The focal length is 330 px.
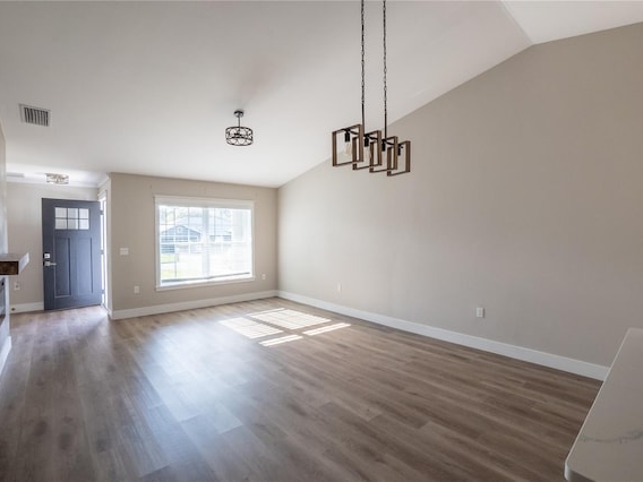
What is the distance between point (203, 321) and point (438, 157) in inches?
171

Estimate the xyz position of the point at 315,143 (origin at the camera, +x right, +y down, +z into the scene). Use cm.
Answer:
(-10, -157, 527)

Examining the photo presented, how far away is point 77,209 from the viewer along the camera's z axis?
255 inches

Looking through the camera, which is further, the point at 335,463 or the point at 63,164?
the point at 63,164

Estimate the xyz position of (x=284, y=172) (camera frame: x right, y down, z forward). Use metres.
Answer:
(-0.72, -1.35, 6.47)

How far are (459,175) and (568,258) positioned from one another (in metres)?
1.52

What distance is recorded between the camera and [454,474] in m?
1.95

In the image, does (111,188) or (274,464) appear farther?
(111,188)

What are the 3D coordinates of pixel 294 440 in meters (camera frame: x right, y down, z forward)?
(-0.18, 1.38, 2.27)

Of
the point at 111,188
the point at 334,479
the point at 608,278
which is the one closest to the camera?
the point at 334,479

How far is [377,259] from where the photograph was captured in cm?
519

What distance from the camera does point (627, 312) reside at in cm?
308

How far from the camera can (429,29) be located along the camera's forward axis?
10.4 feet

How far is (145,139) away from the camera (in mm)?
4478

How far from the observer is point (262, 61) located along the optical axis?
323 centimetres

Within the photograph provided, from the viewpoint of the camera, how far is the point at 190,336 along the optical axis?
458cm

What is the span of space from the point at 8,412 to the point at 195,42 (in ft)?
11.3

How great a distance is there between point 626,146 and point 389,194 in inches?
104

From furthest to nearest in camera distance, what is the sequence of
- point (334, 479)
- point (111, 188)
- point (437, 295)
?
1. point (111, 188)
2. point (437, 295)
3. point (334, 479)

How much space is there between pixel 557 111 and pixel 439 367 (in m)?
2.97

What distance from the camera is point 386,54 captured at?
3449 mm

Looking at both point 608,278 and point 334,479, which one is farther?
point 608,278

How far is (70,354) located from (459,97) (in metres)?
5.71
